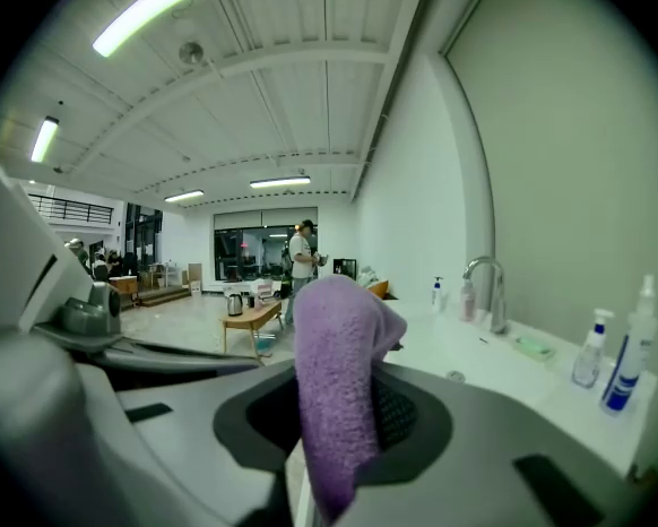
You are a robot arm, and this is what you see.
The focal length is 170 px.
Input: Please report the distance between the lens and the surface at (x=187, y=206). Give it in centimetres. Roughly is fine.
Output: 423 cm
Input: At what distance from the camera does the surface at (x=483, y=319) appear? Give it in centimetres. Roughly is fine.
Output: 50 cm
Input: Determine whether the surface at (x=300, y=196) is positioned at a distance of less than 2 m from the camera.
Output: nope
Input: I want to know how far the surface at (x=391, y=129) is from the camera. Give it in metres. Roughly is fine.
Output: 1.54 m
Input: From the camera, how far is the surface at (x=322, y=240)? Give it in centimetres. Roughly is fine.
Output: 424 cm
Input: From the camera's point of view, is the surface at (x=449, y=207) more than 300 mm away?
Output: yep
